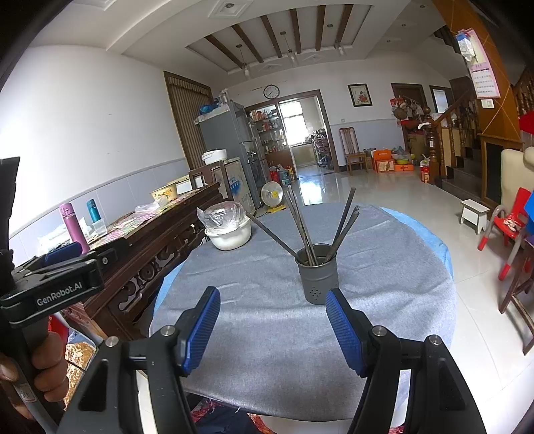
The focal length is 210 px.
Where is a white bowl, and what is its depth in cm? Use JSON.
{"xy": [232, 240], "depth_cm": 71.8}
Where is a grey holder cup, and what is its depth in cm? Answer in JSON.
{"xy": [319, 279], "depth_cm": 36.1}
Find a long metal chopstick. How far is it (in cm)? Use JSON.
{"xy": [354, 214], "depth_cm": 26.3}
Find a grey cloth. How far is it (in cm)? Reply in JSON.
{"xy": [273, 356], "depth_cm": 30.6}
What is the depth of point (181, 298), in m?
0.53
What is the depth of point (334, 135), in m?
4.09
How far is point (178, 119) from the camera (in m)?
2.35
